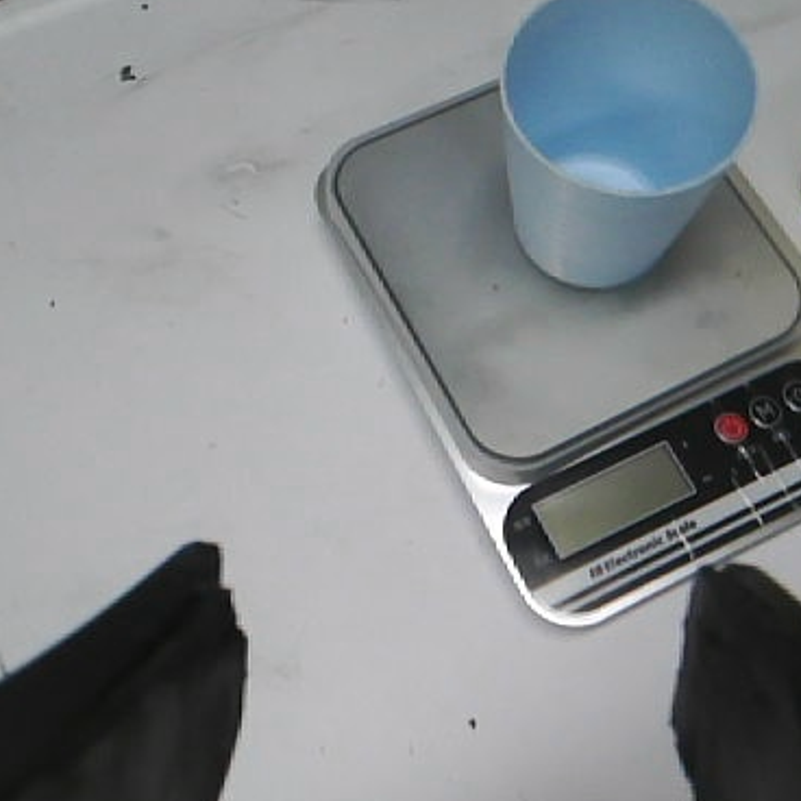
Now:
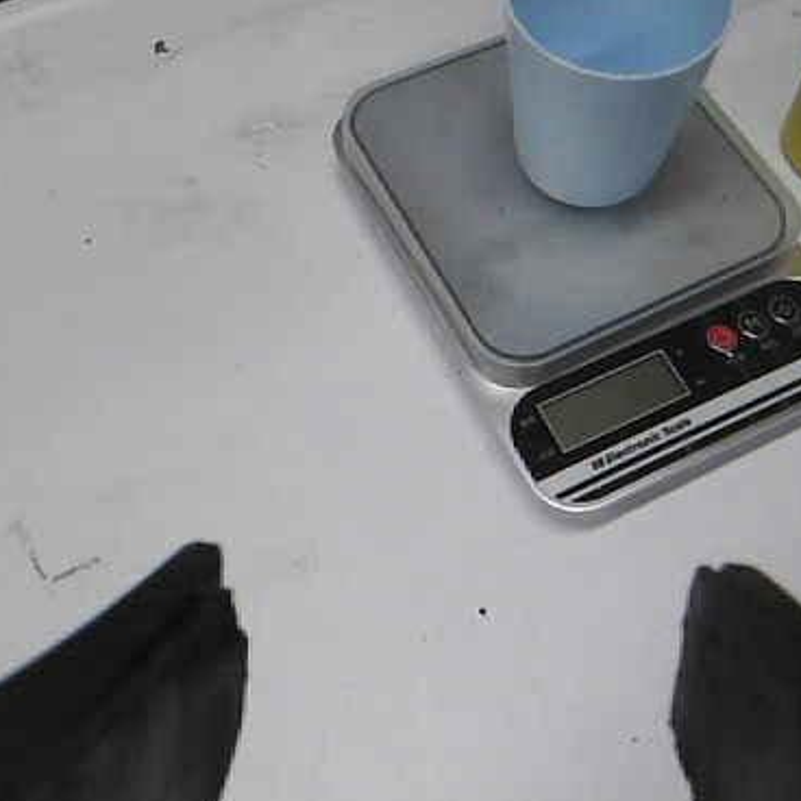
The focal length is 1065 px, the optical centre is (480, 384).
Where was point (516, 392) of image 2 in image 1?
[510, 491]
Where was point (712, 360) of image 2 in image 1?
[720, 452]
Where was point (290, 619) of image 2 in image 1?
[270, 736]
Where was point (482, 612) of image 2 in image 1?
[471, 724]
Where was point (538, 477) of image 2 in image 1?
[532, 585]
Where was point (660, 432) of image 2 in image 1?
[663, 535]
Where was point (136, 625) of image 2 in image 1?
on the gripper
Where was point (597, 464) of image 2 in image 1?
[595, 572]
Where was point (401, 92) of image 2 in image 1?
[389, 146]
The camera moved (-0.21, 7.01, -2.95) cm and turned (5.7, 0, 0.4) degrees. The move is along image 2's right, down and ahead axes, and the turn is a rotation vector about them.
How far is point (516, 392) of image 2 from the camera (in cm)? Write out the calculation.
Match in image 1: (510, 491)
Lens distortion: small
With the camera's turn undone = (510, 491) rotated by (-5.7, 0, -0.4) degrees = (512, 599)
Disparity in y = 599 - 392 = 207 px
Pixels from centre = 599 - 384 = 215 px
Depth = (focal length · move down - pixels from centre · move ahead) / disparity = (1065 · 7.01 - 215 · (-2.95)) / 207 = (7465.65 - (-634.25)) / 207 = 8099.9 / 207 = 39.1 cm
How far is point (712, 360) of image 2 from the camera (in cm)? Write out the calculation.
Match in image 1: (720, 452)
Lens distortion: small
With the camera's turn undone = (720, 452) rotated by (-5.7, 0, -0.4) degrees = (724, 558)
Disparity in y = 558 - 360 = 198 px
Pixels from centre = 558 - 384 = 174 px
Depth = (focal length · move down - pixels from centre · move ahead) / disparity = (1065 · 7.01 - 174 · (-2.95)) / 198 = (7465.65 - (-513.3)) / 198 = 7978.95 / 198 = 40.3 cm
